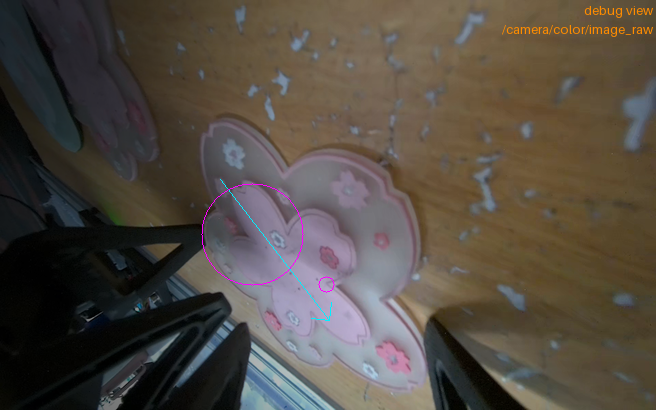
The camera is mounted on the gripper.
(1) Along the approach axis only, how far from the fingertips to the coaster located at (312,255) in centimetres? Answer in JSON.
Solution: {"answer_cm": 2.7}
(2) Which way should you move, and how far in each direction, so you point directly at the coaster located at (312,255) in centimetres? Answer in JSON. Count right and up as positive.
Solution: {"right_cm": -0.9, "up_cm": 1.7}
